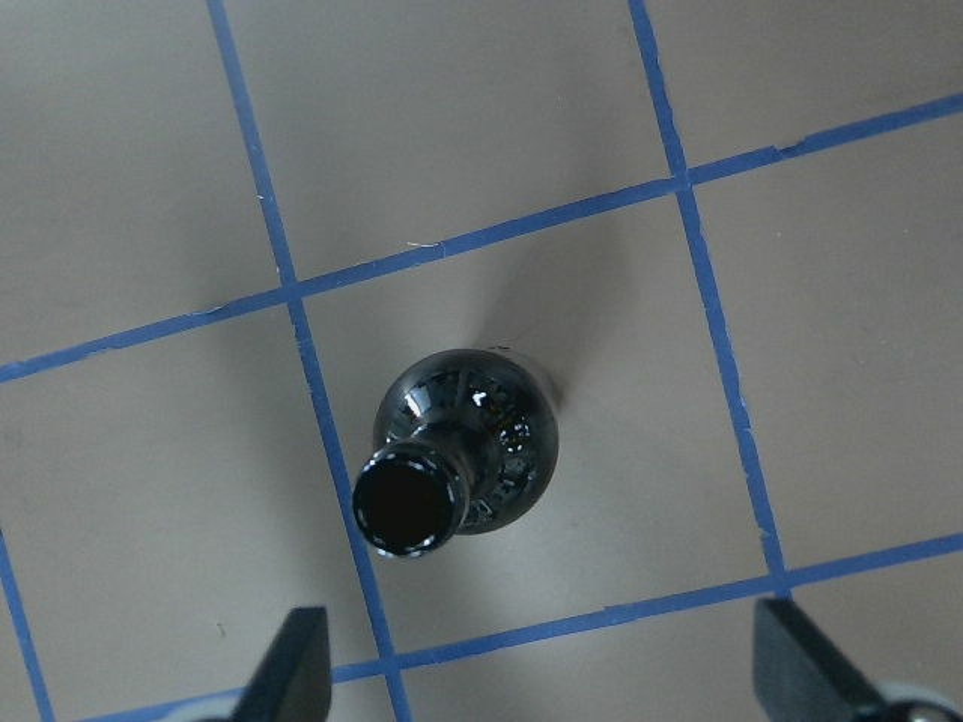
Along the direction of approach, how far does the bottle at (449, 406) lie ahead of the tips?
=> Looks like 9.7 centimetres.
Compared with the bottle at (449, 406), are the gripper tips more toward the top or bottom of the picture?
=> The gripper tips are closer to the bottom edge than the bottle at (449, 406).
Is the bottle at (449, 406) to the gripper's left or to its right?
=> Hmm, left.
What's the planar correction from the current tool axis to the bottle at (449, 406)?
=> The gripper should go 2.5 centimetres left and 3.3 centimetres up.
